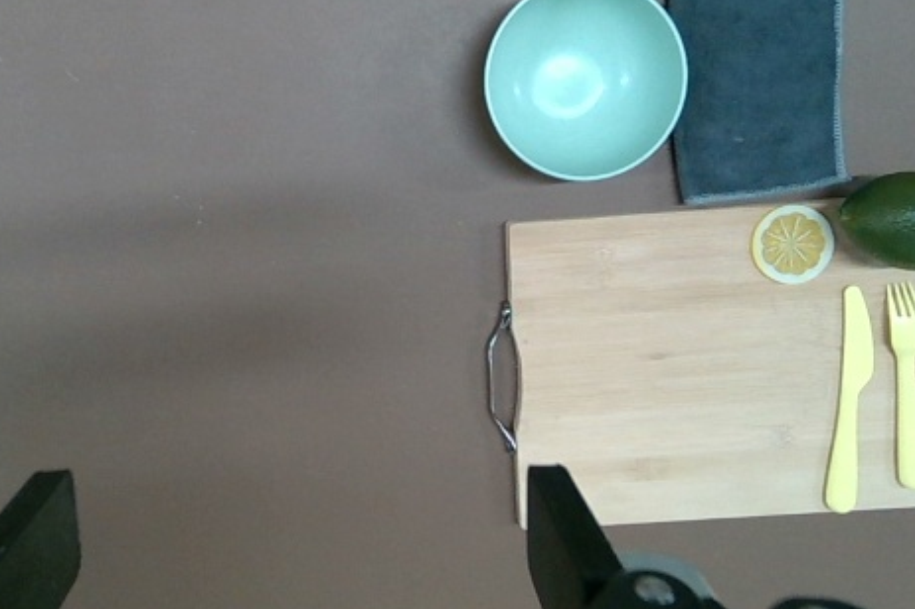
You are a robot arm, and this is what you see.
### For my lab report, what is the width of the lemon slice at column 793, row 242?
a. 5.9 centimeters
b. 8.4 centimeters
a.

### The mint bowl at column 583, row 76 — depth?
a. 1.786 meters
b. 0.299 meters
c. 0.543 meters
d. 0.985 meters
c.

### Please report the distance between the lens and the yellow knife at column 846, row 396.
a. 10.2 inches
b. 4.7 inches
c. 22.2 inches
c.

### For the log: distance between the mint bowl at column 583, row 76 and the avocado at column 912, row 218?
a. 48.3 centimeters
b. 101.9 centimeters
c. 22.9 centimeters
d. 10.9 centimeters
c.

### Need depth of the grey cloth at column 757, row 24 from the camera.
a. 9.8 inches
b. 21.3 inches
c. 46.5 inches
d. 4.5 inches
b.

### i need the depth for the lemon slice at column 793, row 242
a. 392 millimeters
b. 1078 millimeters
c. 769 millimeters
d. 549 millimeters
d.

